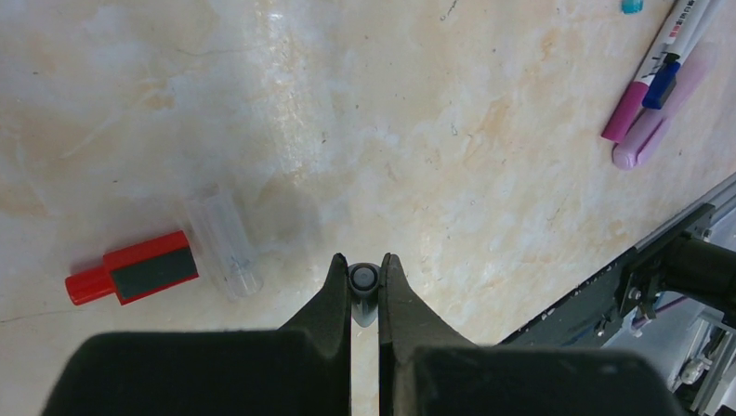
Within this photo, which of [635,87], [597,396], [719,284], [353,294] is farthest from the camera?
[719,284]

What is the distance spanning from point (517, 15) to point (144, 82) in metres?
0.16

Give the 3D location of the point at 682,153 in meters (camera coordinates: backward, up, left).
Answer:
(-0.376, 0.052, -0.299)

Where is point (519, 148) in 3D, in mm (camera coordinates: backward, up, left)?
(-222, 33, -84)

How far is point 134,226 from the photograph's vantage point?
4.83 inches

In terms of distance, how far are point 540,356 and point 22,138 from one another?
0.409ft

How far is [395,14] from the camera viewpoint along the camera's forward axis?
0.15 m

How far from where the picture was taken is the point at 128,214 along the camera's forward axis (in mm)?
121

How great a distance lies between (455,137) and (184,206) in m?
0.12

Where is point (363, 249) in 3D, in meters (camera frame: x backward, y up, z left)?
(-0.182, -0.019, 0.002)

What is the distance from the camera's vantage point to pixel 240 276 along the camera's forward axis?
5.87 inches

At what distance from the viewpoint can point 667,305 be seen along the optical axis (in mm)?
511

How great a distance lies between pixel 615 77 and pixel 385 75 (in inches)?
7.27

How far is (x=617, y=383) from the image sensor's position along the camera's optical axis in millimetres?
31

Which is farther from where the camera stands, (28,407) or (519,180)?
(519,180)

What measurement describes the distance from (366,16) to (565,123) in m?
0.16

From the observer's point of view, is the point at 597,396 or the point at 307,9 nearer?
the point at 597,396

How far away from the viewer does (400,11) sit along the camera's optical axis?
14.8cm

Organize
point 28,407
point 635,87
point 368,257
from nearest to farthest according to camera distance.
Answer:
point 28,407
point 368,257
point 635,87

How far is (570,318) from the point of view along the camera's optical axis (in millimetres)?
358

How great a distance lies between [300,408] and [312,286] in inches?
5.72

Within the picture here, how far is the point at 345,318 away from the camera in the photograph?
0.292 feet

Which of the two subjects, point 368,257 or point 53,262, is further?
point 368,257
